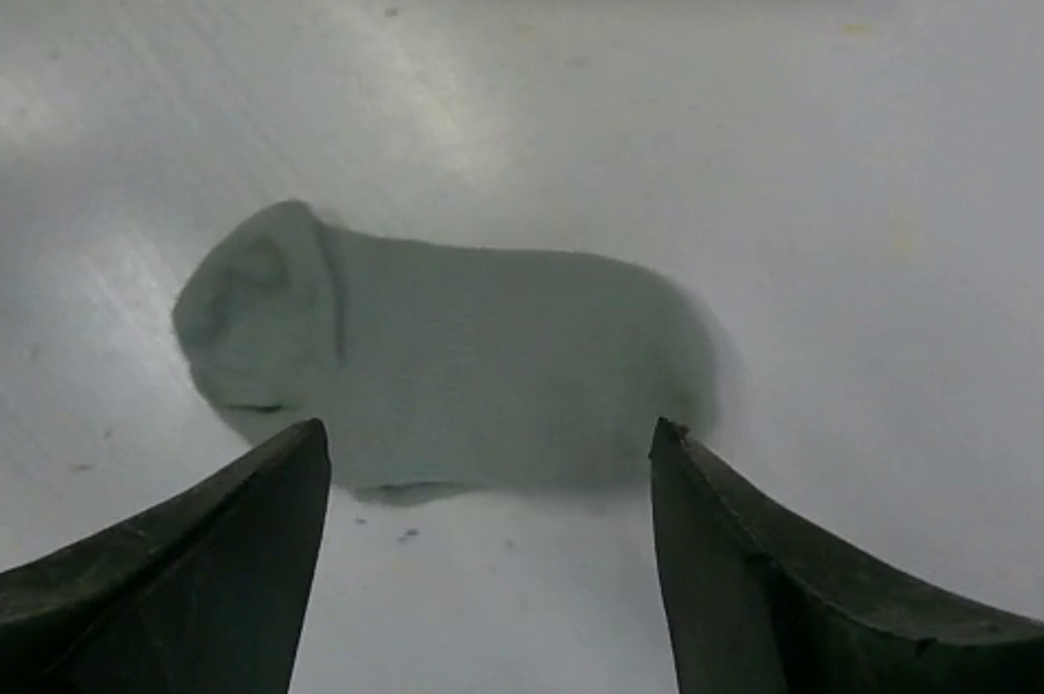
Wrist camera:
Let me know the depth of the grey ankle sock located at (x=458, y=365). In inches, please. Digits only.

11.5

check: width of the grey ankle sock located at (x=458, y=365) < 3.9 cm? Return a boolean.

false

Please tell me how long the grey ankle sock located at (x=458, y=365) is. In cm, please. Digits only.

18.1

